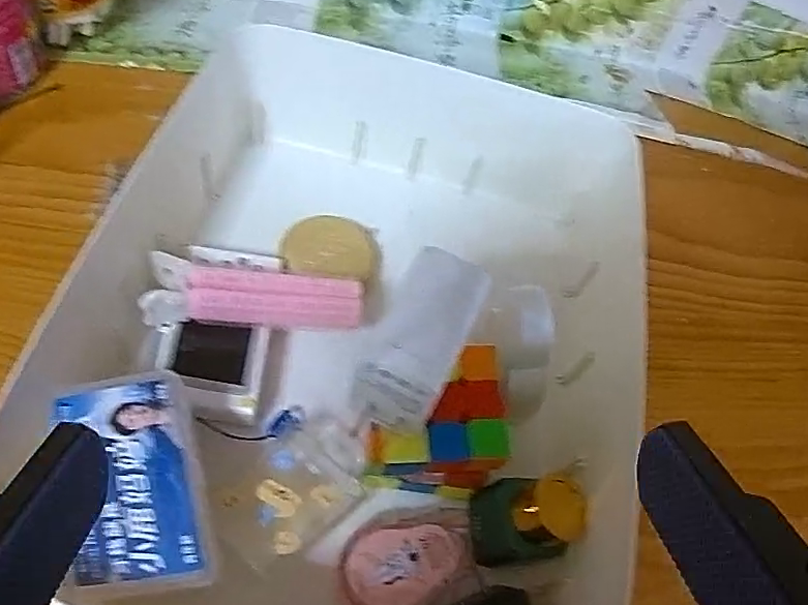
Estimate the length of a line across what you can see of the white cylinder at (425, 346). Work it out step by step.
Actual span ≈ 3.1 cm
Edge pixels: (378, 322), (455, 361)
Apparent span = sqrt((455 - 378)^2 + (361 - 322)^2) = 86 px
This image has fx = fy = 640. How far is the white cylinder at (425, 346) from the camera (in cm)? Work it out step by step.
Distance = focal length * actual span / apparent span = 640 * 3.1 / 86 = 23.1 cm
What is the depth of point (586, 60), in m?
0.524
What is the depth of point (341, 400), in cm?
31.4
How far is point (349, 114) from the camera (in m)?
0.386
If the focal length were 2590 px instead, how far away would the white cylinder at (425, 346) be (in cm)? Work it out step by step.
Distance = focal length * actual span / apparent span = 2590 * 3.1 / 86 = 93.4 cm
